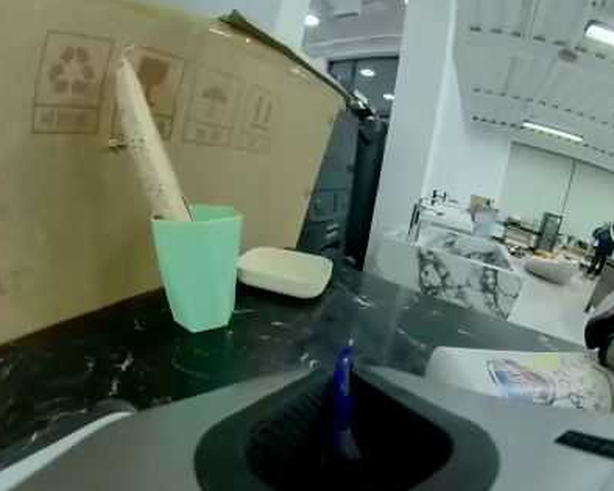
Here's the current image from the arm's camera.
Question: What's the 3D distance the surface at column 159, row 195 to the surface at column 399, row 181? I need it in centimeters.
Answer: 119.5 cm

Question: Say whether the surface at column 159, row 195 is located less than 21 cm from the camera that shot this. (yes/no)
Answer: Yes

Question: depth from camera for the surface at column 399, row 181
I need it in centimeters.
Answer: 114.6 cm

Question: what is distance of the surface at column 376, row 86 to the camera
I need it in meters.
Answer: 4.337 m

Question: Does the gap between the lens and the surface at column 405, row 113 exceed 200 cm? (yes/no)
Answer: No

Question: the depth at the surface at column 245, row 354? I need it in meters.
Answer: 0.168 m

